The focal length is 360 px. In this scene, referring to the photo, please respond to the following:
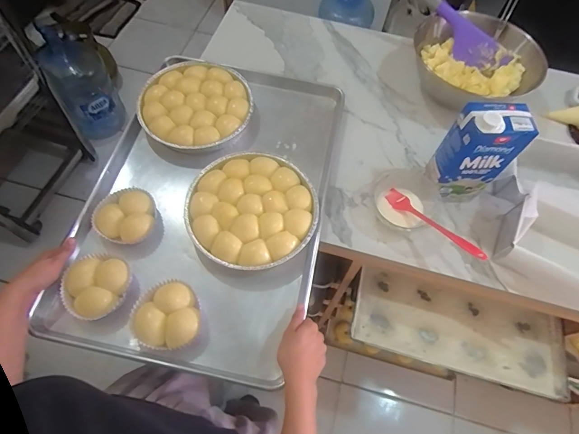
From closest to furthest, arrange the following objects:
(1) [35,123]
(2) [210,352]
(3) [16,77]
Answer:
(2) [210,352], (3) [16,77], (1) [35,123]

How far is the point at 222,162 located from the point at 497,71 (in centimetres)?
61.1

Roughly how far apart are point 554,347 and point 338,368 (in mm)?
665

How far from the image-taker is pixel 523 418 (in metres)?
1.246

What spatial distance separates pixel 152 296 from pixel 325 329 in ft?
2.375

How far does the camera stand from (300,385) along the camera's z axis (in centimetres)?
45.9

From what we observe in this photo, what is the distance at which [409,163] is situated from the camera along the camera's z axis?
2.341 ft

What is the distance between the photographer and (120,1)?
203.5cm

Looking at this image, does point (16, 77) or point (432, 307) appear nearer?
point (432, 307)

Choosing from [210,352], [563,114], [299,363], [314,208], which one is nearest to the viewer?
[299,363]

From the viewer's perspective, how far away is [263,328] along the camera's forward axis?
1.825 feet

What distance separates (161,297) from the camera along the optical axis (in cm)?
53.8

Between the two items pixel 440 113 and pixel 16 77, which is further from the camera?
pixel 16 77

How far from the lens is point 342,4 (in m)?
1.630

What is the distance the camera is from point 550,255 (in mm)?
669

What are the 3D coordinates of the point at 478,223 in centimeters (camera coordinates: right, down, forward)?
(34.8, 1.2, 65.9)

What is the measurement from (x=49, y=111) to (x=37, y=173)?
0.379 m

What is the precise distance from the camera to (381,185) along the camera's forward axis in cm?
64.9

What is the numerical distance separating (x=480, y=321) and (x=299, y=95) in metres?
0.603

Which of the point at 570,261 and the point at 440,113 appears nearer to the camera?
the point at 570,261

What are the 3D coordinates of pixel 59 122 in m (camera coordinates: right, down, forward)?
(-0.878, -0.363, 1.368)

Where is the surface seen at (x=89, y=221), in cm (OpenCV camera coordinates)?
(-33.2, 0.7, 59.5)

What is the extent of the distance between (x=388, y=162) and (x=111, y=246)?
0.529 m
